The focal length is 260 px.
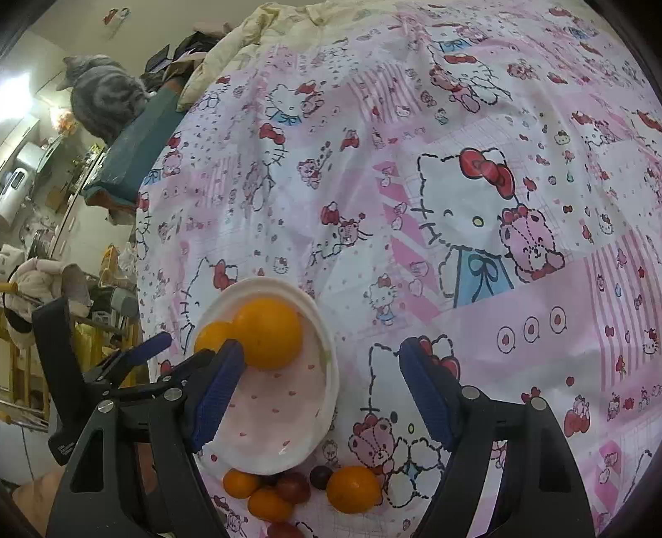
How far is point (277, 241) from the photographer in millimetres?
266

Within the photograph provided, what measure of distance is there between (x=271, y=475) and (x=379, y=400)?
135 millimetres

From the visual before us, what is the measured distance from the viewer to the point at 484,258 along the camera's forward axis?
160mm

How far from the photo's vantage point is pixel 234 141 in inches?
15.53

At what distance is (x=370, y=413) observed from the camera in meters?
0.171

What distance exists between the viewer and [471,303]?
155 millimetres

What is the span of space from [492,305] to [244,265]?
0.259 m

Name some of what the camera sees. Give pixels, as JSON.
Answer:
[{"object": "grey cat", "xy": [104, 100]}, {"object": "cream blanket", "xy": [257, 35]}]

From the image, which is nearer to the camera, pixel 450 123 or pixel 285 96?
pixel 450 123

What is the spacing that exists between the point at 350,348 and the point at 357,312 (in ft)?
0.096

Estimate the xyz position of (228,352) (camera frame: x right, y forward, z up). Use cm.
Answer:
(-4.4, 10.1, -3.6)

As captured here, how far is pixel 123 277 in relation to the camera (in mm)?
1539

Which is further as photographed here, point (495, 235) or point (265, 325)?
point (265, 325)

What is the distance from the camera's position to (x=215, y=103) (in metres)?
0.440

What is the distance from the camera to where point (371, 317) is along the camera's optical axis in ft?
0.643

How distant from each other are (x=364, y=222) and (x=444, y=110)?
0.152 m

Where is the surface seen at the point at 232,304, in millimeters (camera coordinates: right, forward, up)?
(-109, 269, -39)

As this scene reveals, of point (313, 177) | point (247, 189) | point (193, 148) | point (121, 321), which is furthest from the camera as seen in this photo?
point (121, 321)
